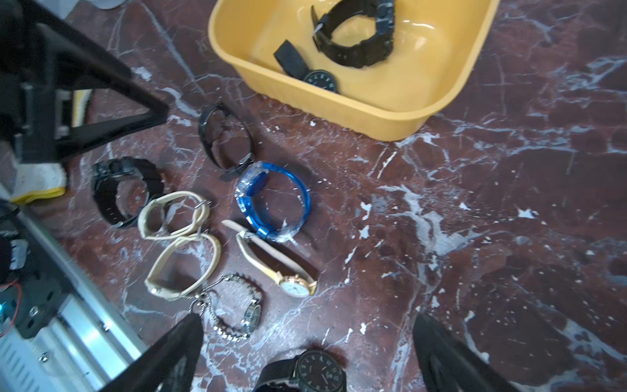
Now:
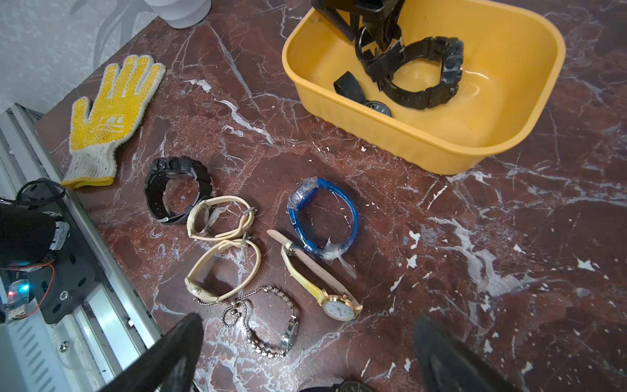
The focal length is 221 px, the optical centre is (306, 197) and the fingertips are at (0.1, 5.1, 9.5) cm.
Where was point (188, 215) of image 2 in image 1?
[139, 217]
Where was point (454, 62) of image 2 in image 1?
[385, 11]
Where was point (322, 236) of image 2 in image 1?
[277, 219]
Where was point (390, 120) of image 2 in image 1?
[326, 93]
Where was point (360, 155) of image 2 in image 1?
[310, 131]
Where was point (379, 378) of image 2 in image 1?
[338, 343]
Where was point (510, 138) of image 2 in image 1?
[444, 95]
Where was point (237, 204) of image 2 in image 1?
[191, 198]
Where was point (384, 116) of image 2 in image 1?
[320, 90]
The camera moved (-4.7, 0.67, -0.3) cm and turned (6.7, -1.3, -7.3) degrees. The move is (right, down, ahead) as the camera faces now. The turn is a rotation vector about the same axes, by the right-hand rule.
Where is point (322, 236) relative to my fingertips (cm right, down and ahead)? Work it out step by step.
Same point in image 1: (277, 219)
Lens distortion: small
Without the rotation = (277, 219) rotated by (-6.7, 1.3, 7.3) degrees = (277, 242)
Parallax in x = 277 − 322 = -45 px
Pixels from centre = 277 − 306 = -29 px
Depth = (focal length × move right − pixels from centre × move ahead) / parallax = (221 × (-4.7) − (-29) × (-0.3)) / (-45) = (-1038.7 − 8.7) / (-45) = -1047.4 / (-45) = 23.3 cm
Right of the camera ≈ 1.6 cm
Down from the camera ≈ 3.8 cm
Offset = (right, down, depth) − fingertips = (1.6, 3.8, 23.3) − (0.1, 5.1, 9.5) = (1.5, -1.3, 13.8) cm
Between the fingers? no
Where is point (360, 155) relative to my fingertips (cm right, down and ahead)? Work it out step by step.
Same point in image 1: (310, 131)
Lens distortion: small
Without the rotation = (310, 131) rotated by (-6.7, 1.3, 7.3) degrees = (321, 160)
Parallax in x = 321 − 360 = -39 px
Pixels from centre = 321 − 306 = 15 px
Depth = (focal length × move right − pixels from centre × move ahead) / parallax = (221 × (-4.7) − 15 × (-0.3)) / (-39) = (-1038.7 − (-4.5)) / (-39) = -1034.2 / (-39) = 26.5 cm
Right of the camera ≈ 6.5 cm
Down from the camera ≈ -4.7 cm
Offset = (right, down, depth) − fingertips = (6.5, -4.7, 26.5) − (0.1, 5.1, 9.5) = (6.4, -9.8, 17.0) cm
Between the fingers? no
